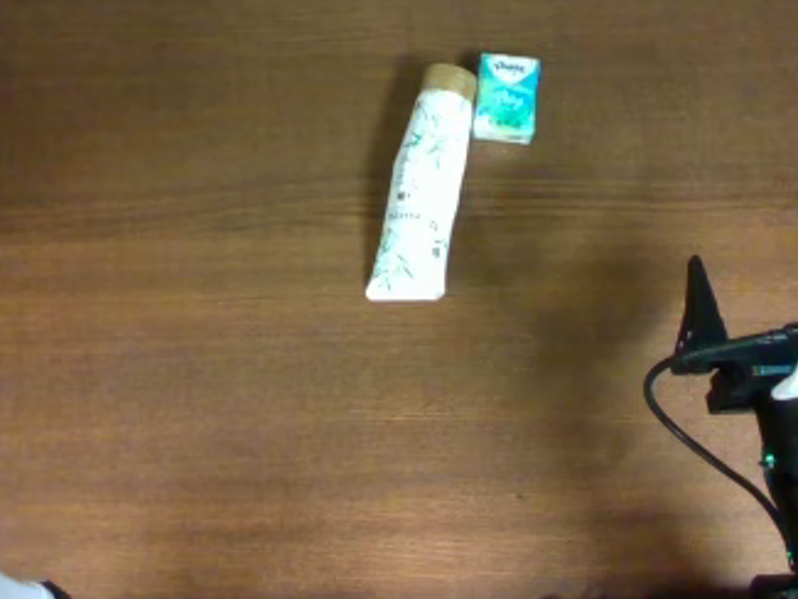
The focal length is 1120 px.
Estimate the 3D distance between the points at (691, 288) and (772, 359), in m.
0.081
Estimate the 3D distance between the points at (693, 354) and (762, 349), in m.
0.042
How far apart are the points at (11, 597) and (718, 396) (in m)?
0.450
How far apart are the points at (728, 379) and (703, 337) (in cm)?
3.1
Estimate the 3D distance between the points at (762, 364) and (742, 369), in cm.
1.3
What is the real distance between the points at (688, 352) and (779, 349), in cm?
5.5
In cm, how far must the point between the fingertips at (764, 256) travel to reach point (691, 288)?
5.7
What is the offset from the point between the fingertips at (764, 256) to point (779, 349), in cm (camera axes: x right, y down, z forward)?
-1.4, 5.3, -6.8
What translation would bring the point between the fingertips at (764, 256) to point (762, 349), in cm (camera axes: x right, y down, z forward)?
-2.5, 5.3, -6.9
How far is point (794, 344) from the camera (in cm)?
70.6
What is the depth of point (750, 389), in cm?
70.9
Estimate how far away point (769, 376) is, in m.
0.698
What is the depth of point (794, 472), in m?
0.685
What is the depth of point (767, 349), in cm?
70.5
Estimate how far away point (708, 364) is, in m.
0.726
